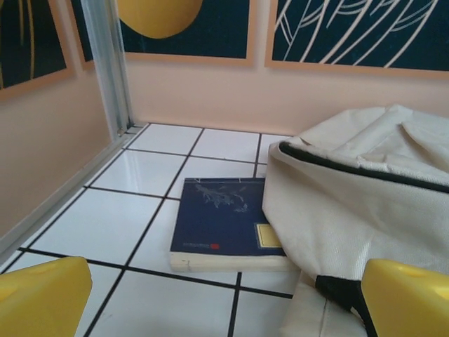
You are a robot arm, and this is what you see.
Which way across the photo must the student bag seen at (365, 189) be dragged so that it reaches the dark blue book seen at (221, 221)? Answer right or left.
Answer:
Left
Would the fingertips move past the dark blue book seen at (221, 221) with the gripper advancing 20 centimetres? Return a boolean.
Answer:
True
